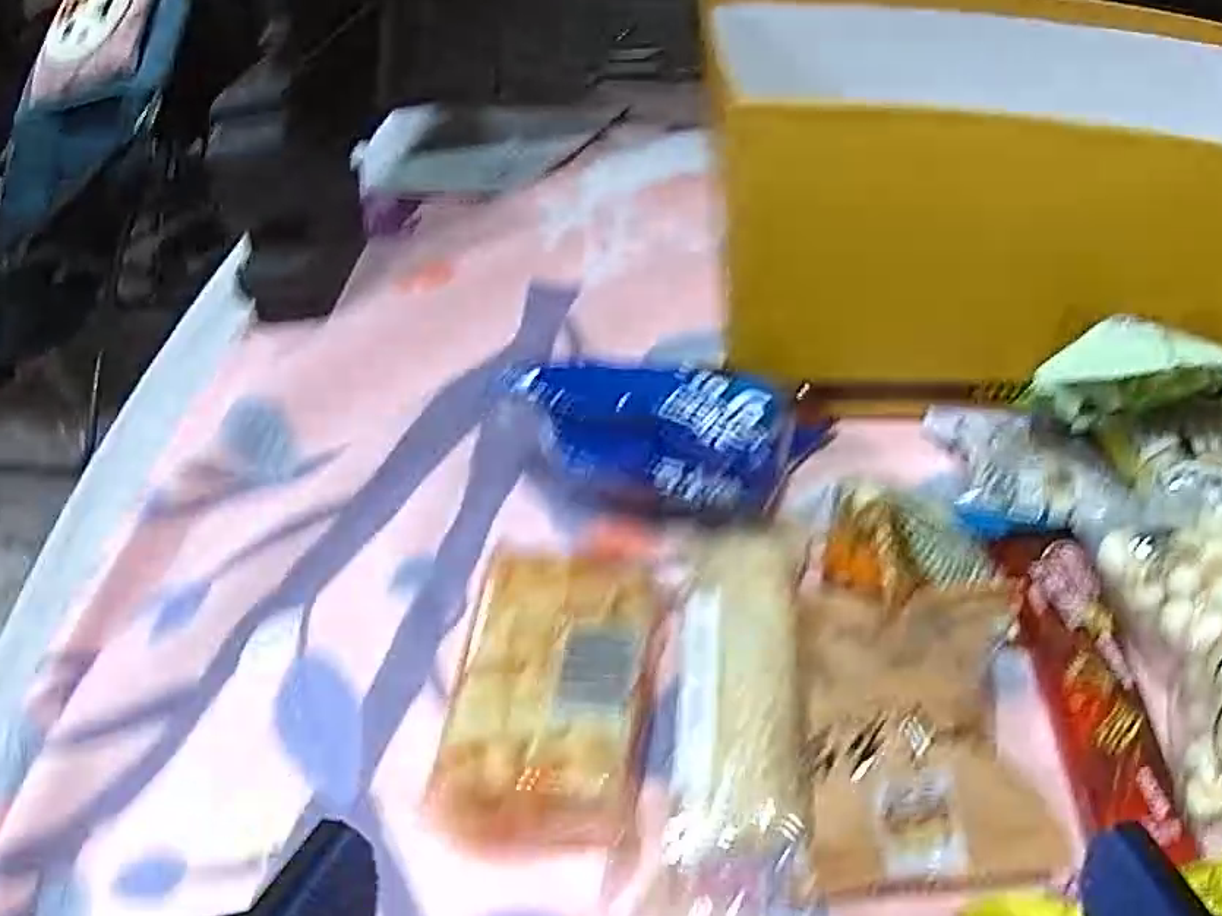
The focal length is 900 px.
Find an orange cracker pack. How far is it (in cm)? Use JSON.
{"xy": [552, 698], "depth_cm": 21.1}
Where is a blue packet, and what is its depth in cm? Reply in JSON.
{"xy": [669, 435], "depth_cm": 23.9}
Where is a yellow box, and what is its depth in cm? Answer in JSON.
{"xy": [1093, 259], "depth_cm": 27.0}
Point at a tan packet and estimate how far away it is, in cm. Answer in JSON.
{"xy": [903, 727], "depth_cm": 20.5}
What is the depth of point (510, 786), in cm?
19.7
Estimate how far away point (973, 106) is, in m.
0.435
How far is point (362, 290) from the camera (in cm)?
39.3
